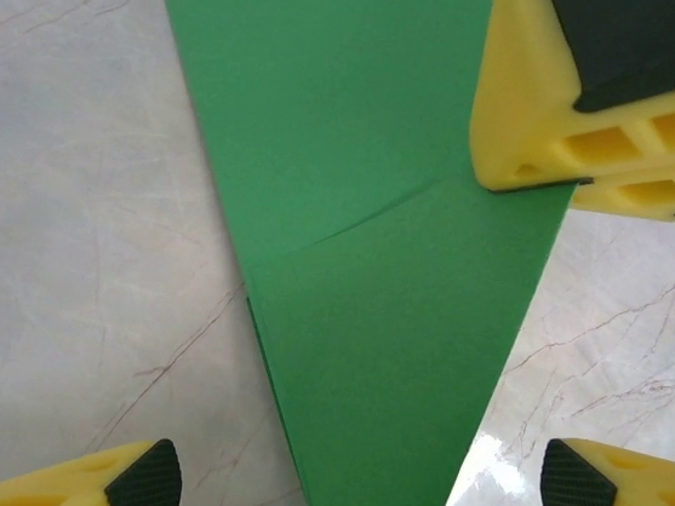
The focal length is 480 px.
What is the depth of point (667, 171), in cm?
7.5
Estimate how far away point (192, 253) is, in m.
0.129
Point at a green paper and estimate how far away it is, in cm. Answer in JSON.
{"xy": [307, 102], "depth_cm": 13.8}
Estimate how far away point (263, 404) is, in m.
0.126
